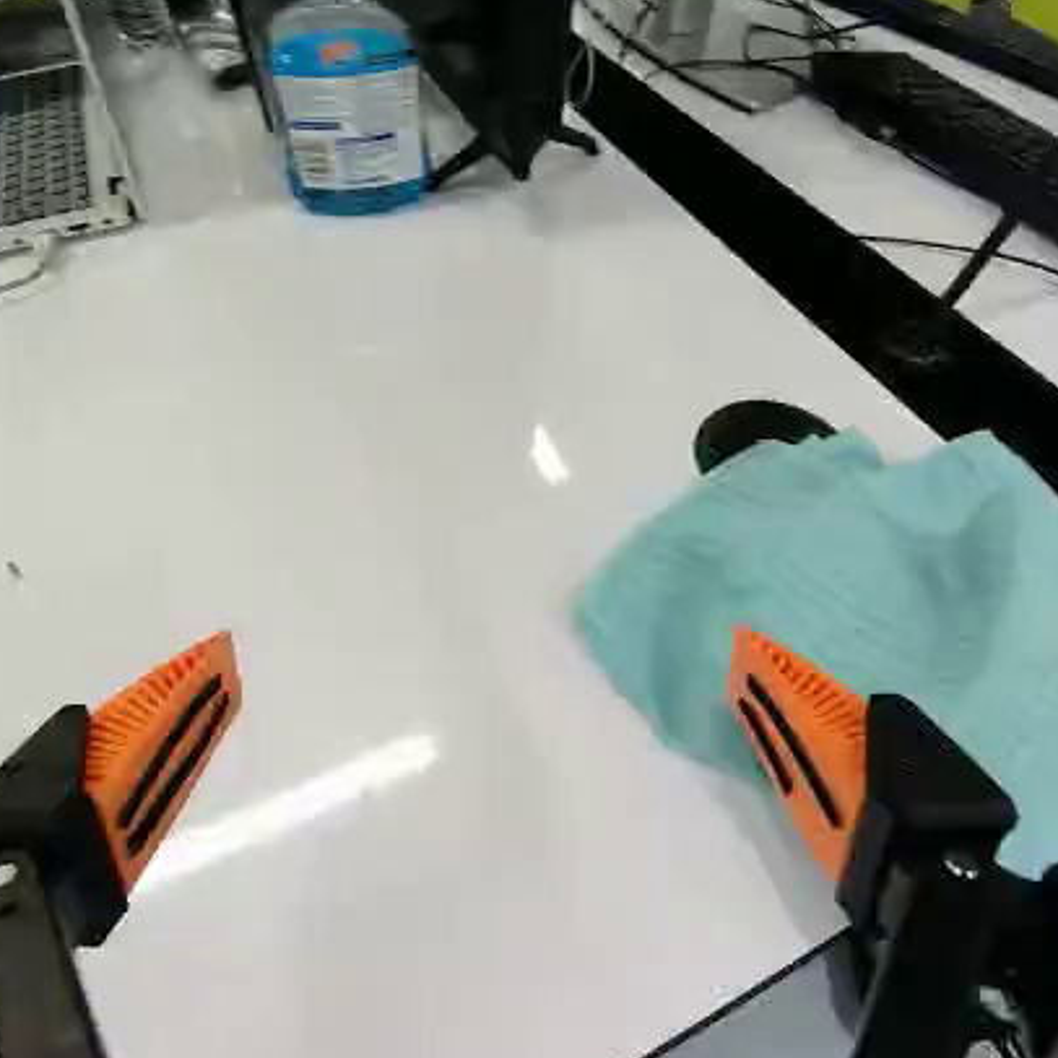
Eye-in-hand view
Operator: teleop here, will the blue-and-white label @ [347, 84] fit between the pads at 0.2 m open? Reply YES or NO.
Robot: YES.
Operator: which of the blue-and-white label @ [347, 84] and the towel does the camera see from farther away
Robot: The blue-and-white label.
